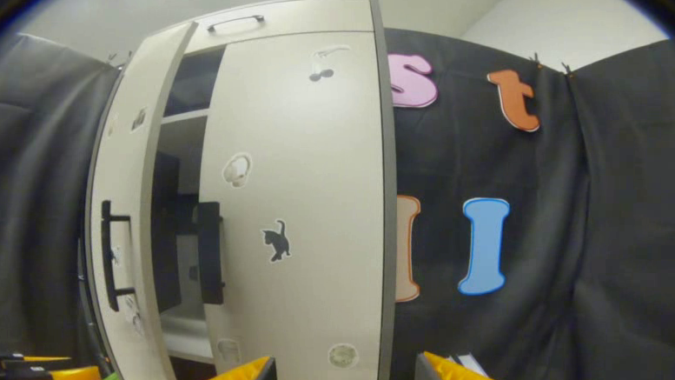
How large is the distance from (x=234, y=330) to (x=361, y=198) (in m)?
0.291

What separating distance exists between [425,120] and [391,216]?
493 millimetres

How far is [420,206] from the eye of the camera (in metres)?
0.716

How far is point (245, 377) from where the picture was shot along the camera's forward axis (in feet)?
0.335

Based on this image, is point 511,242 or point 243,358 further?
point 511,242

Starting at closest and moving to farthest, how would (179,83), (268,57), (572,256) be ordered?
(268,57), (179,83), (572,256)

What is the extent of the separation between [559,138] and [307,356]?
0.964 m

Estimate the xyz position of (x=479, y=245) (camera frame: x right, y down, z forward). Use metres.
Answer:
(0.402, 0.161, 0.695)

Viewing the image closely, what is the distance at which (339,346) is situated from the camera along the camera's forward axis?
13.16 inches

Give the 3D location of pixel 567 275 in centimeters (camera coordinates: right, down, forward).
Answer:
(73.9, 25.8, 62.6)

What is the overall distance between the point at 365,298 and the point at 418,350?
536 millimetres

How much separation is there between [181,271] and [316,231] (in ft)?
1.686

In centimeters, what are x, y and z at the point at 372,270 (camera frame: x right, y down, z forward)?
(4.6, 12.1, 35.2)

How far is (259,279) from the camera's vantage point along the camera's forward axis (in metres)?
0.356

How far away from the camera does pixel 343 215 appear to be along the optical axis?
0.365 meters

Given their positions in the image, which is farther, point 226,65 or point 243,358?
point 226,65

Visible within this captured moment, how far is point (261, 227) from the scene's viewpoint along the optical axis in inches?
14.48

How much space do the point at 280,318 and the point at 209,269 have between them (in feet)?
0.417

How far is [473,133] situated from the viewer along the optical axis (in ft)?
2.372

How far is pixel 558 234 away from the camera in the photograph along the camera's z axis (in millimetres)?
638

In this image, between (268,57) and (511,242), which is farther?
(511,242)

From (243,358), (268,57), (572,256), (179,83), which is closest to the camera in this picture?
(243,358)

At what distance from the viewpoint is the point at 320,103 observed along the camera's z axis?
39.5 centimetres
